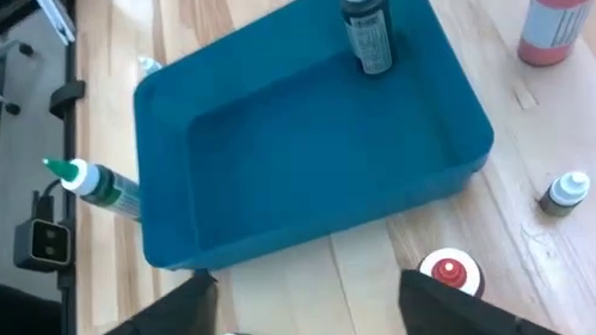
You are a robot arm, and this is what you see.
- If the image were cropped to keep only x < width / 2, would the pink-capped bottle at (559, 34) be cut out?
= yes
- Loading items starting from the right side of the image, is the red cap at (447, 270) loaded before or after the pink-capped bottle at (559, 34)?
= after
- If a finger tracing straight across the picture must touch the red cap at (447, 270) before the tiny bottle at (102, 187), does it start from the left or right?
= right
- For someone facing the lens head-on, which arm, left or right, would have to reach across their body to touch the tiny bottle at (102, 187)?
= left
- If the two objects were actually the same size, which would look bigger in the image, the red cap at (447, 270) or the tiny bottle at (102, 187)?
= the red cap
